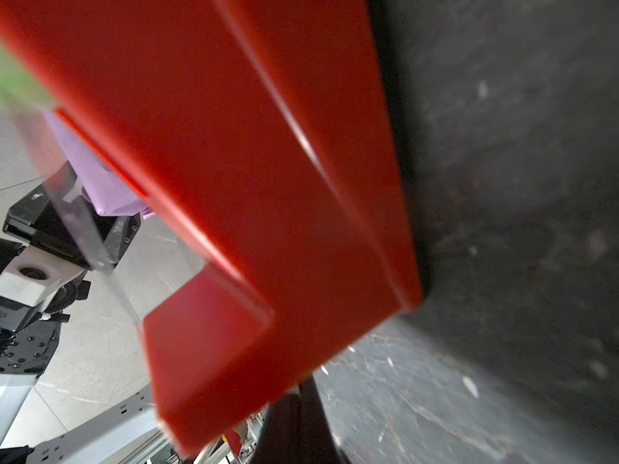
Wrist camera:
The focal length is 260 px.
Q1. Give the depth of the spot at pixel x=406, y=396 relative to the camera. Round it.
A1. about 11 centimeters

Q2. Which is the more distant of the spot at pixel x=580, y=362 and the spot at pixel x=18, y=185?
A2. the spot at pixel x=18, y=185

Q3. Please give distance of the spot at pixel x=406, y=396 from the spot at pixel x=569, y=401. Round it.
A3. about 6 centimeters

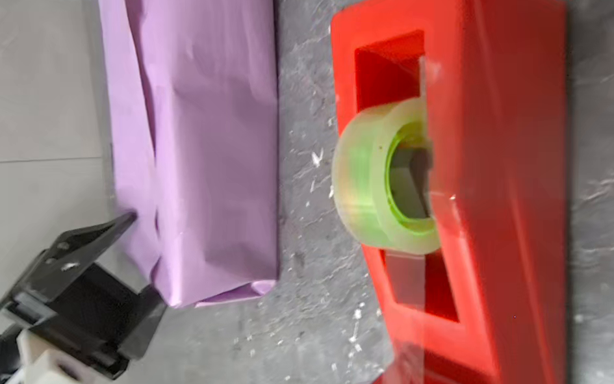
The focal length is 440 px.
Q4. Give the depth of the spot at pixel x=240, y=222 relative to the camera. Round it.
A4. about 31 centimeters

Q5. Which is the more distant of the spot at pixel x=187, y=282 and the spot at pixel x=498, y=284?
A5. the spot at pixel x=187, y=282

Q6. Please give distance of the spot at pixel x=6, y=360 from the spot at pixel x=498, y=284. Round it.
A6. about 39 centimeters

